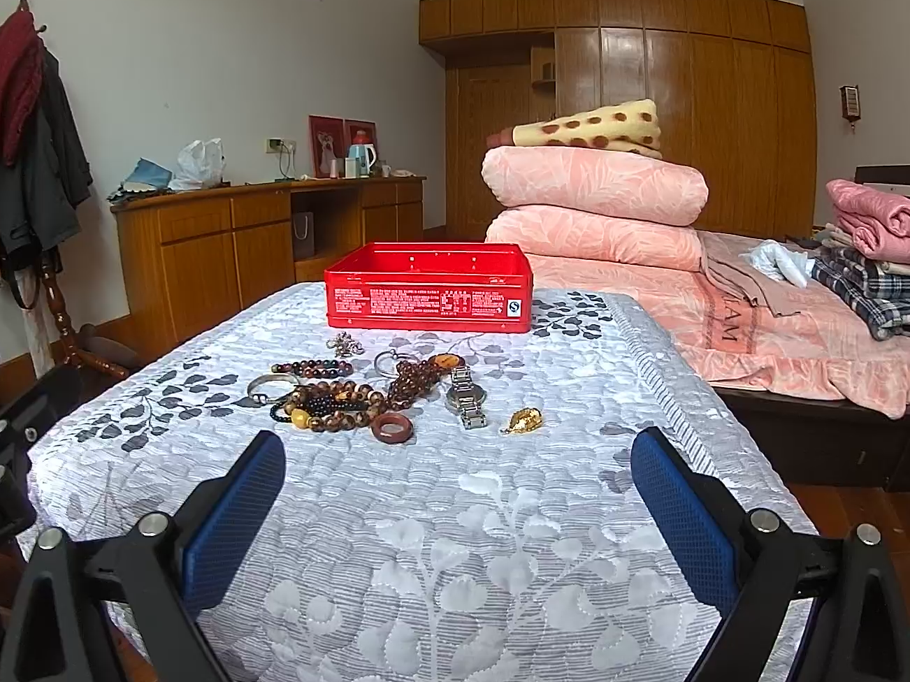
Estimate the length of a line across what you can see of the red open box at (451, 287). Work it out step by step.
Physical span ≈ 24.2 cm
Edges: (325, 284), (532, 289)
Apparent span = √((532 − 325)² + (289 − 284)²) = 207 px
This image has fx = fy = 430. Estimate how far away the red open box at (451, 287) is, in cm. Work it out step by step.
Distance from the camera = focal length × physical span / apparent span = 430 × 24.2 / 207 = 50.3 cm
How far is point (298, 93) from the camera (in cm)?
246.8
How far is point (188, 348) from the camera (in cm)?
43.4
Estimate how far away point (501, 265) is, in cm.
70.2
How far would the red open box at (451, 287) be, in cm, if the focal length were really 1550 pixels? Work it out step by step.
Distance from the camera = focal length × physical span / apparent span = 1550 × 24.2 / 207 = 181.2 cm
